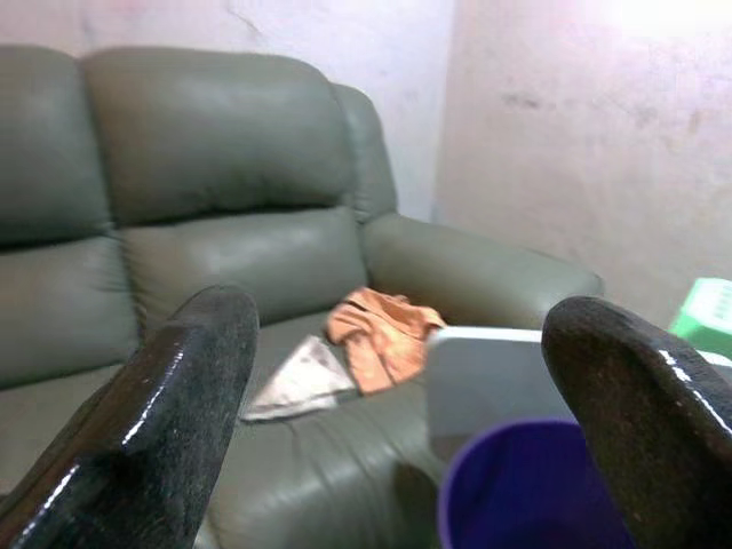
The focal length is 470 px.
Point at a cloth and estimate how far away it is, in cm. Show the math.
Position in the image: (382, 331)
Opposite edges: (348, 355), (426, 307)
Span in the image = sqrt((426 - 348)**2 + (355 - 307)**2) = 92 px
Physical span ~ 18.3 cm
Distance = focal length * physical span / span in the image = 470 * 18.3 / 92 = 93.5 cm
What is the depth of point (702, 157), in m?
0.97
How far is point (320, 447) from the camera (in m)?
0.66
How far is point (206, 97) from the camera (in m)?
0.91
